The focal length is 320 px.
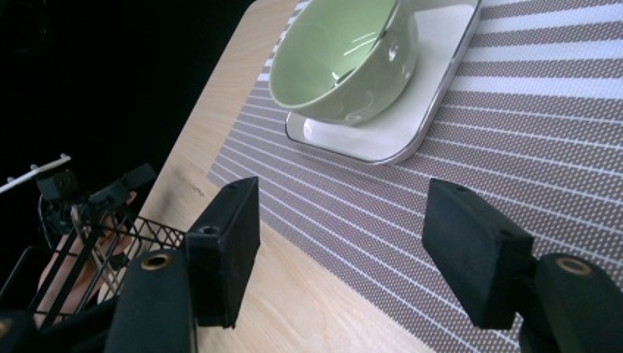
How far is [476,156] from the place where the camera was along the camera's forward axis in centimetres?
19.0

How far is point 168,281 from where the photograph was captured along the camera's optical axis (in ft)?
0.199

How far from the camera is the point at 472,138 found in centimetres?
19.7

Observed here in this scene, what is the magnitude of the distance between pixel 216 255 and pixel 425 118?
177 mm

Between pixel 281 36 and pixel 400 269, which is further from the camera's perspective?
pixel 281 36

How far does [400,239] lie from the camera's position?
20.4 cm

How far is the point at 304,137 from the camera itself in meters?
0.303

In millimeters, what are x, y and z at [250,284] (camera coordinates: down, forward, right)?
(98, 289, -55)

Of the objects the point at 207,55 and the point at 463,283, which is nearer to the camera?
the point at 463,283

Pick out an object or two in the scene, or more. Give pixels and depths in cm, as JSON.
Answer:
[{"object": "bowl", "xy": [346, 56], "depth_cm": 28.4}, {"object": "plate", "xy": [412, 111], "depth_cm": 23.3}]

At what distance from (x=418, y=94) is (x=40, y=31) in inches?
41.87

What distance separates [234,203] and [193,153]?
45.4cm

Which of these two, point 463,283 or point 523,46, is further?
point 523,46

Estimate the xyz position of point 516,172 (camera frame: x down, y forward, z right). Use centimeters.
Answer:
(-0.2, 17.2, 11.1)

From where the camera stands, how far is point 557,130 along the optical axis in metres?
0.166

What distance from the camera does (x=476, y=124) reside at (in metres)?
0.198

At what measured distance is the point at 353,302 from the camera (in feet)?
0.692

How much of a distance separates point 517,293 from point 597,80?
157mm
